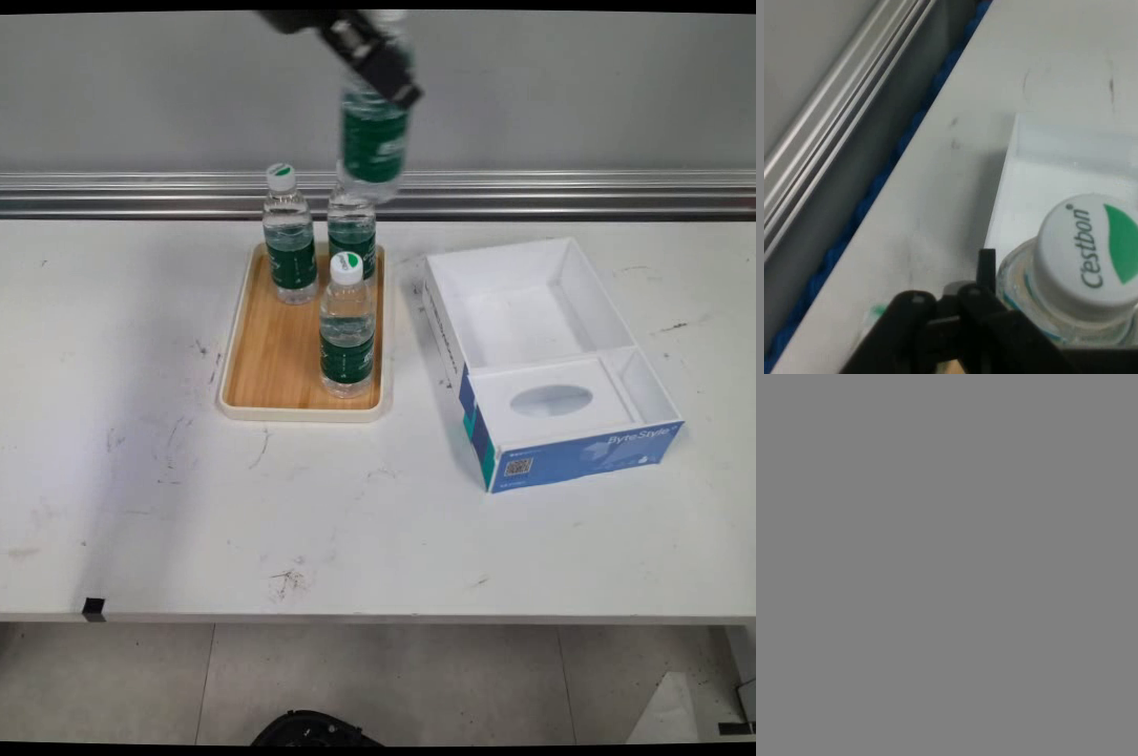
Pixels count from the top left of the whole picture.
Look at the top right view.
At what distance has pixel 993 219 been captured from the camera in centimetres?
54.7

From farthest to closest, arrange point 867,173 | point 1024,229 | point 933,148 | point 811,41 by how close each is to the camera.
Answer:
1. point 867,173
2. point 811,41
3. point 933,148
4. point 1024,229

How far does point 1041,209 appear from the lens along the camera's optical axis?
0.566 m

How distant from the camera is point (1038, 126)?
0.570 meters

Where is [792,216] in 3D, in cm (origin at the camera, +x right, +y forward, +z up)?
(-22.1, 67.6, -4.1)

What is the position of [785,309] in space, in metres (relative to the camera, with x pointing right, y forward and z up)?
(-0.255, 0.751, -0.189)

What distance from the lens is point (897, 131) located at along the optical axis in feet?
3.110

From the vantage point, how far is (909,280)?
1.803 feet

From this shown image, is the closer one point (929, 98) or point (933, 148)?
point (933, 148)

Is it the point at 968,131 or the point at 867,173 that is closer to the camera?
the point at 968,131

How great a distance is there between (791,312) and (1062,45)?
571mm

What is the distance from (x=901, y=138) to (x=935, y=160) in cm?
28.2

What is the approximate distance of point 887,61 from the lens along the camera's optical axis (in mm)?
789

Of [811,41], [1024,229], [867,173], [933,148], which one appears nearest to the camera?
[1024,229]

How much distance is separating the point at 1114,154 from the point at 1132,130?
0.205 feet

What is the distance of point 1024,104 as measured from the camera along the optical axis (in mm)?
643

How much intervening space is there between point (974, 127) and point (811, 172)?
0.250 metres

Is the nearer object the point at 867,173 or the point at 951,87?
the point at 951,87

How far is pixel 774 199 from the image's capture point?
2.145 ft

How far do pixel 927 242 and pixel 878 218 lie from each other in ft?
0.237

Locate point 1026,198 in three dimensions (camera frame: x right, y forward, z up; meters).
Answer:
(0.093, 0.575, -0.014)

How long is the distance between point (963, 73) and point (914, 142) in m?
0.131

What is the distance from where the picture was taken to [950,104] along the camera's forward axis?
0.658 m
